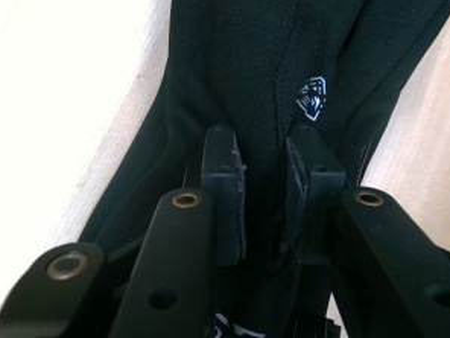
length estimate for the small white logo = 1.3cm
the small white logo camera range = 10.2cm
the fabric camera depth = 9.2cm
